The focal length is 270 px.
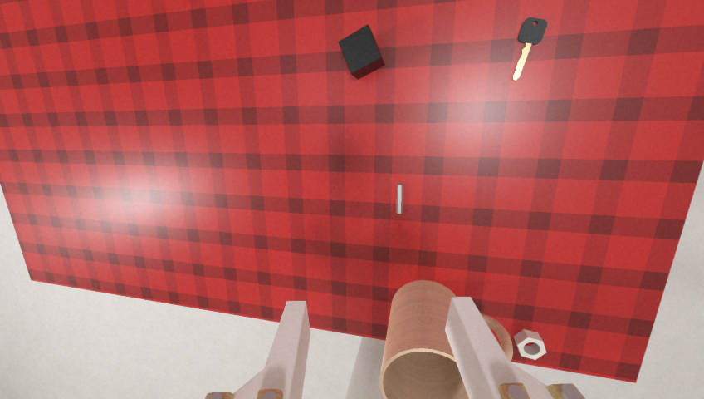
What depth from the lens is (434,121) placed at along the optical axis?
0.28 meters

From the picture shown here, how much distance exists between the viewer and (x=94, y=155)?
0.40 m

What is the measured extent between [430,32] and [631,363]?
0.41 metres

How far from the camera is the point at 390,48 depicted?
0.912 feet

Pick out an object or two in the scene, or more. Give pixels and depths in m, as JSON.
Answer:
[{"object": "nut", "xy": [531, 349], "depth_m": 0.312}, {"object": "key", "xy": [529, 39], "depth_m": 0.247}, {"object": "cube", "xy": [361, 52], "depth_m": 0.256}, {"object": "mug", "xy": [425, 333], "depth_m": 0.242}]

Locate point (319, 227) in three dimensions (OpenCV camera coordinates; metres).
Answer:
(-0.041, 0.035, 0.345)

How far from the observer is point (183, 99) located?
13.66 inches

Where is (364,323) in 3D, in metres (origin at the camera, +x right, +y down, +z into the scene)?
(0.017, 0.164, 0.363)

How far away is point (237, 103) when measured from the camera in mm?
331

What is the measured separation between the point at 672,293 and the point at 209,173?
1310mm

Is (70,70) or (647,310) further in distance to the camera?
(70,70)

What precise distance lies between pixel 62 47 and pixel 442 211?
54.3 cm

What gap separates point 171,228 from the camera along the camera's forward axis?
401mm

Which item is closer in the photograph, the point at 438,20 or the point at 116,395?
the point at 438,20

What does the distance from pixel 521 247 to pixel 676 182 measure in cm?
13.9

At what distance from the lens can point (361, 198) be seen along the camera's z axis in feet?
1.06

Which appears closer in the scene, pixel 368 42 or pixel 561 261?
pixel 368 42

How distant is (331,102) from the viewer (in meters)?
0.30
